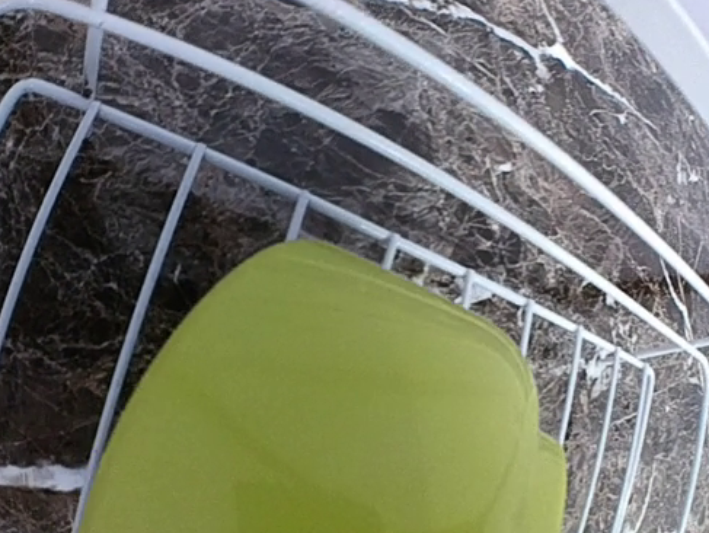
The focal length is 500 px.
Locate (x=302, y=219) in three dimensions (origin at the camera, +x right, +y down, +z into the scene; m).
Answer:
(-0.016, -0.015, 0.154)

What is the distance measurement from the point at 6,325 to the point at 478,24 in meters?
0.219

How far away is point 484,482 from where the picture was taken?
0.060 meters

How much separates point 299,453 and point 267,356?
0.044 ft

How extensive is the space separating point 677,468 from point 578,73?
253 millimetres

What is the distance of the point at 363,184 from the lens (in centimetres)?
16.7

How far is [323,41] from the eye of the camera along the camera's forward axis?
166mm

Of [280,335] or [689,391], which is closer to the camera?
[280,335]

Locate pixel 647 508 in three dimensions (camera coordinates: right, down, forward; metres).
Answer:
(0.180, 0.143, 0.243)

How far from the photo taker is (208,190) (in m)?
0.141

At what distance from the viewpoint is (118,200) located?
0.421ft

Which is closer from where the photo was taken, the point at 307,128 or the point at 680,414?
the point at 307,128

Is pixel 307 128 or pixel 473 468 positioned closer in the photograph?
pixel 473 468

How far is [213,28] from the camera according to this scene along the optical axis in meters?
0.147

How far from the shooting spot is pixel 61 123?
0.122m

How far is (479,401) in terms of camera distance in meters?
0.066

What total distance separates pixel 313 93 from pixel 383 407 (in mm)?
126
